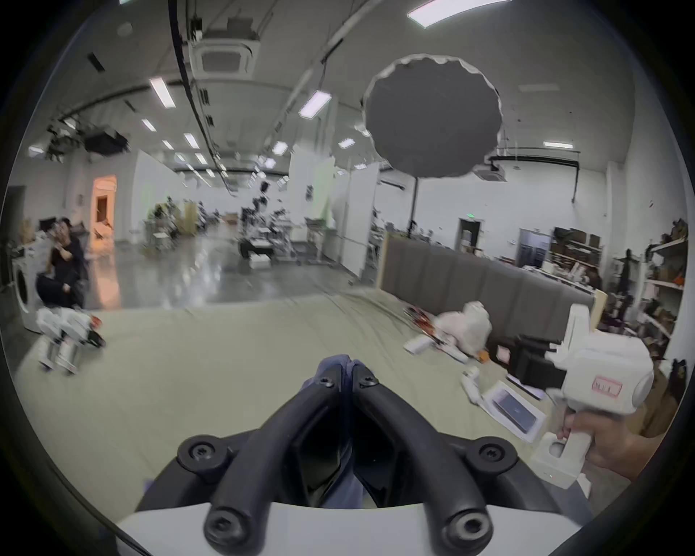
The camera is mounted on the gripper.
Order the spot at pixel (310, 410) and the spot at pixel (388, 176) by distance to the camera: which is closest?
=> the spot at pixel (310, 410)
The spot at pixel (252, 149) — depth?
=> 5.94 metres
the depth at the spot at pixel (347, 228)?
=> 3.45 metres
